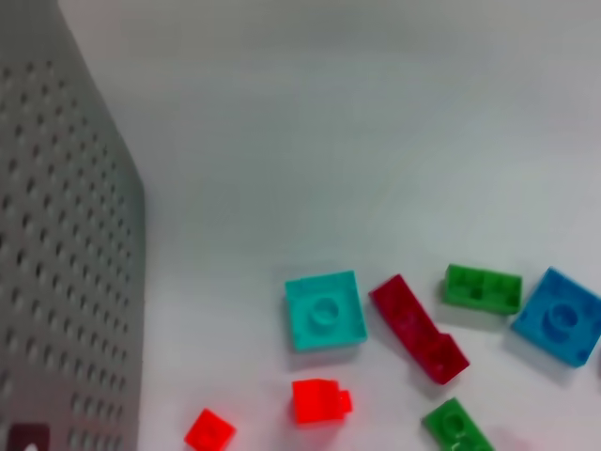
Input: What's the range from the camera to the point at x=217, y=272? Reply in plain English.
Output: The camera is 0.267 meters from the point at x=217, y=272.
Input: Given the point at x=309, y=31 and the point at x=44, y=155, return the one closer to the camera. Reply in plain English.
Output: The closer one is the point at x=44, y=155.
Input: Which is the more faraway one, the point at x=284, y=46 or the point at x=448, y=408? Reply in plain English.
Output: The point at x=284, y=46, by depth.
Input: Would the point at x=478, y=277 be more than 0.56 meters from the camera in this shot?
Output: no
